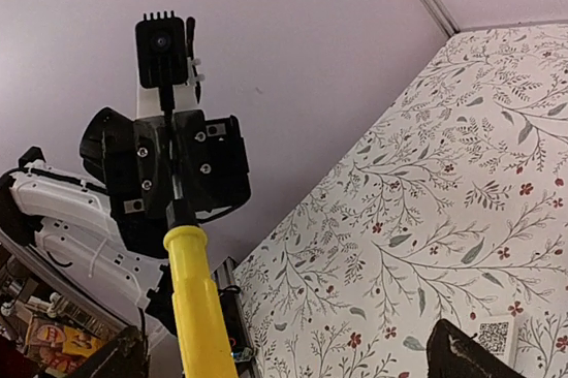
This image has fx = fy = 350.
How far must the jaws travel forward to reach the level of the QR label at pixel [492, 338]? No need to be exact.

8 centimeters

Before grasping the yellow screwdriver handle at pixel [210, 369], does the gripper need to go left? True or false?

true

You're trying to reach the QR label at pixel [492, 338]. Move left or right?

right

